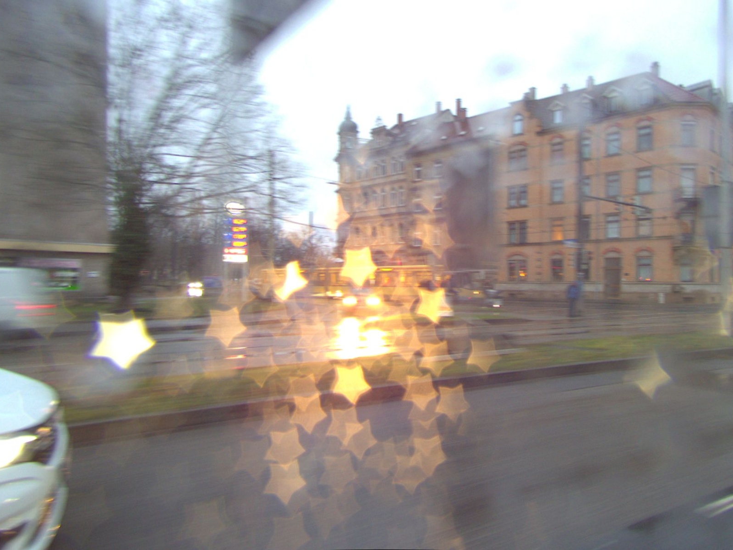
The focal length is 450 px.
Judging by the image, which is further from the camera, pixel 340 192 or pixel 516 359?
pixel 340 192

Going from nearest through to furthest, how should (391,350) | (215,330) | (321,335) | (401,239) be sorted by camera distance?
(215,330) < (391,350) < (321,335) < (401,239)

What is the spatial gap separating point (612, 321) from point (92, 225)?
127ft

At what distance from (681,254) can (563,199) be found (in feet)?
33.7

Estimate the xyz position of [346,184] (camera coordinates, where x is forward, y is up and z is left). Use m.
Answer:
(58.12, 11.16, 2.51)

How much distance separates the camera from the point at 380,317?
17430 mm

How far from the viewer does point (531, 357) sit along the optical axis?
7.05m

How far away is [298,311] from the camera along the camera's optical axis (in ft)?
77.0

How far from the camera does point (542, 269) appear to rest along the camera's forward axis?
135 ft

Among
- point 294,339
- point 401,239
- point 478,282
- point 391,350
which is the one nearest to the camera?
point 391,350

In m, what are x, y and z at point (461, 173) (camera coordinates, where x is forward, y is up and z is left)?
(7.80, 1.70, -1.66)

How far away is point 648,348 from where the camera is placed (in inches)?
324

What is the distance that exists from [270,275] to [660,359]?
28596 millimetres

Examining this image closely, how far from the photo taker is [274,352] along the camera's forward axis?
9.17m

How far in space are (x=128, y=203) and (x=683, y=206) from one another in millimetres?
38245

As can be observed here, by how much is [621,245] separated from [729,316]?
2905 centimetres

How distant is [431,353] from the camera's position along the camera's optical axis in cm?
709

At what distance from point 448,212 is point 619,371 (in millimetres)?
3793

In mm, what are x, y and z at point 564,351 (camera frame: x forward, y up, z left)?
(7655, -1270, -3432)

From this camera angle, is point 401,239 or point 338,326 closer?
point 338,326

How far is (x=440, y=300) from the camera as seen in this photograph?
19080mm

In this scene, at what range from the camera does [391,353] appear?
749 centimetres

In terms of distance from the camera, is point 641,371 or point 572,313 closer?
point 641,371
